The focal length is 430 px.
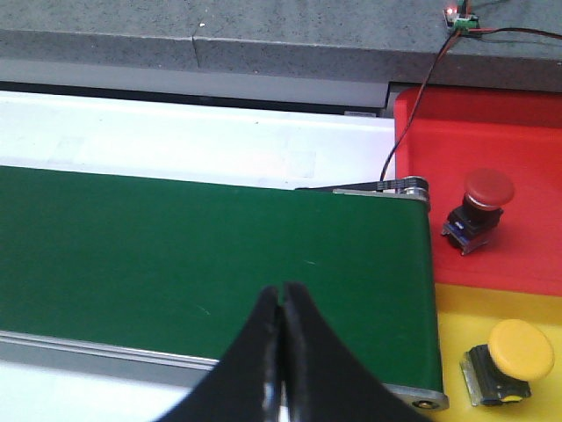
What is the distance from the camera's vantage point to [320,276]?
12.31 inches

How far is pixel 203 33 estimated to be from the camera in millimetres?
478

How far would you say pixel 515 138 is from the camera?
483 mm

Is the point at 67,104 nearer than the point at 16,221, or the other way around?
the point at 16,221

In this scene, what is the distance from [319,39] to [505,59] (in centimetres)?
18.7

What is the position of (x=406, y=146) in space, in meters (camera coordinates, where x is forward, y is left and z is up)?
(0.442, -0.125, 0.057)

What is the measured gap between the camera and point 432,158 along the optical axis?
1.544 ft

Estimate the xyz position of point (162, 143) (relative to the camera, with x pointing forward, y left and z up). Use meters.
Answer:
(0.510, 0.143, 0.069)

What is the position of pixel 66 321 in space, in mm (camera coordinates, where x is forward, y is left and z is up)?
(298, 150, -82)

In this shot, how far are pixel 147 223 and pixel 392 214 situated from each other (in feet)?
0.65

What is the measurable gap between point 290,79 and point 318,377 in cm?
46.9

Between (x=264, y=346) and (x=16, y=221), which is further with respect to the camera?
(x=16, y=221)

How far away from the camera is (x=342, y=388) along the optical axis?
0.07 m

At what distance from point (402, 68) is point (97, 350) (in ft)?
1.26

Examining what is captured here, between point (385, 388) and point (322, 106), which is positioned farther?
point (322, 106)

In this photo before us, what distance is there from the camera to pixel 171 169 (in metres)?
0.48

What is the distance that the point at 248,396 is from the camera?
0.07 metres

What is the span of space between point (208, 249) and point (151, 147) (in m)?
0.23

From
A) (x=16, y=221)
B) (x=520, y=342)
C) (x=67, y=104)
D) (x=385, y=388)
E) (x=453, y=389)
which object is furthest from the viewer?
(x=67, y=104)

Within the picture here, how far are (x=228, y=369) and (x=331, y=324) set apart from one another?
226 millimetres

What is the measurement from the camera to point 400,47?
0.45m

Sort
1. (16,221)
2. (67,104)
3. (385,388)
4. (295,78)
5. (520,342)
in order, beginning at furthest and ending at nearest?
(67,104) → (295,78) → (16,221) → (520,342) → (385,388)

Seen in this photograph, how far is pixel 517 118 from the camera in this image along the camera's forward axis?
0.49 metres
